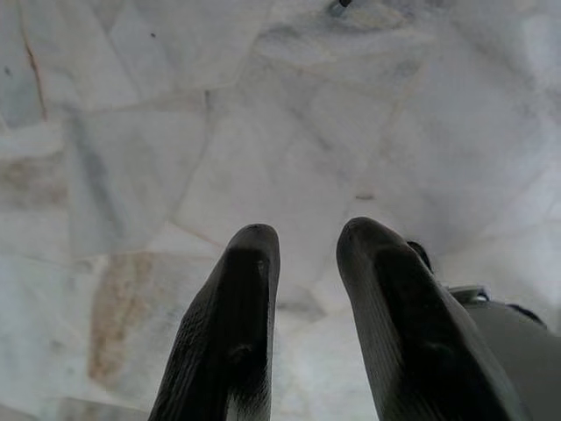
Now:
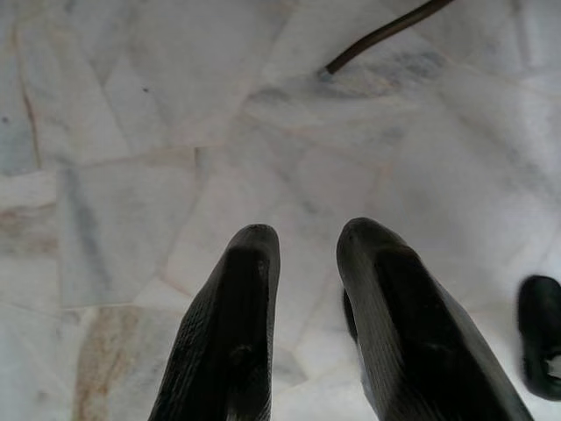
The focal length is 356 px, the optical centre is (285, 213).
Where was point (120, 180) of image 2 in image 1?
[129, 127]
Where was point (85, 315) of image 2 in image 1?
[97, 263]
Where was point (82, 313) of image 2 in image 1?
[95, 262]
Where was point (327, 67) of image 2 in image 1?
[339, 1]
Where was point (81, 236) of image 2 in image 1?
[91, 185]
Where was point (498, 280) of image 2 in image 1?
[516, 207]
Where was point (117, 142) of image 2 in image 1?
[125, 89]
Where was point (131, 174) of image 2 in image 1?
[140, 121]
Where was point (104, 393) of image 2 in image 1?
[120, 339]
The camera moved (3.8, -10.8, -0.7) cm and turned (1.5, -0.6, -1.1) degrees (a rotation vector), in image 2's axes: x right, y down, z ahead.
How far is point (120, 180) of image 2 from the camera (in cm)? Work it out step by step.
In image 1: (129, 127)
Lens distortion: small
With the camera's turn undone = (129, 127) rotated by (-1.5, 0.6, 1.1) degrees = (136, 134)
Parallax in y = 134 − 180 = -46 px
Pixels from centre = 134 − 213 = -79 px
Depth = (focal length × move down − pixels from centre × move ahead) ÷ parallax = (356 × (-10.8) − (-79) × (-0.7)) ÷ (-46) = (-3844.8 − 55.3) ÷ (-46) = -3900.1 ÷ (-46) = 84.8 cm
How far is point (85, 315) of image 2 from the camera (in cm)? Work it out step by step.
In image 1: (97, 263)
Lens distortion: small
With the camera's turn undone = (97, 263) rotated by (-1.5, 0.6, 1.1) degrees = (100, 269)
Parallax in y = 269 − 315 = -46 px
Pixels from centre = 269 − 213 = 56 px
Depth = (focal length × move down − pixels from centre × move ahead) ÷ parallax = (356 × (-10.8) − 56 × (-0.7)) ÷ (-46) = (-3844.8 − (-39.2)) ÷ (-46) = -3805.6 ÷ (-46) = 82.7 cm
